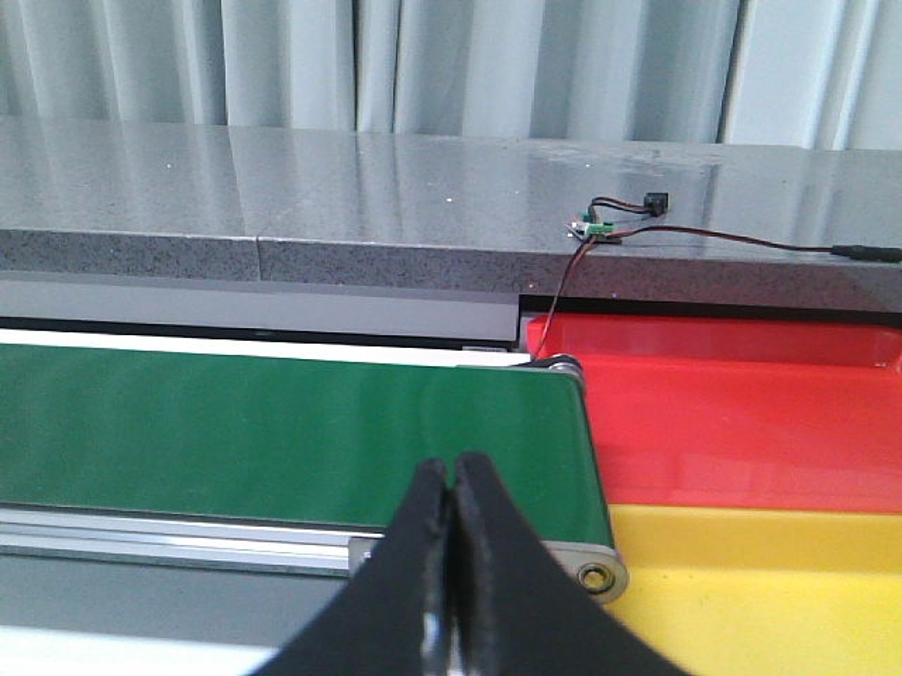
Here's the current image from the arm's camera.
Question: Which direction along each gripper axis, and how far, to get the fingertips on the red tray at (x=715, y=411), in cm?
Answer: 19.4 cm to the right, 17.3 cm down, 36.5 cm forward.

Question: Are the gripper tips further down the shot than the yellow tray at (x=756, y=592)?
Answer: No.

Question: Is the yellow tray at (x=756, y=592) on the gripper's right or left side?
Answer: Right.

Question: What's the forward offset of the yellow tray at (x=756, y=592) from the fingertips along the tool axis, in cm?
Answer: 18.6 cm.

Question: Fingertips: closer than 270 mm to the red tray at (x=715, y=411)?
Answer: No.

